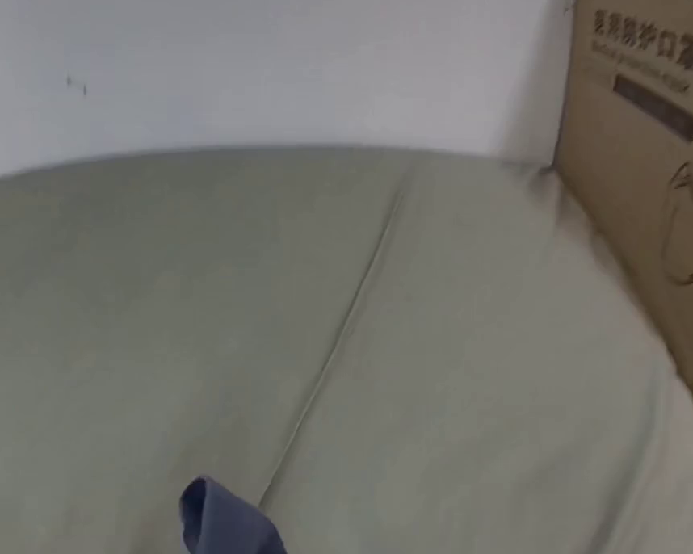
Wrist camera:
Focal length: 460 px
Pixel (585, 400) appears at a camera distance of 0.370 m.
The estimated depth of pixel (296, 425) from the camera is 0.327 m.
Of pixel (97, 108) and pixel (359, 199), the one with the larger depth is pixel (97, 108).
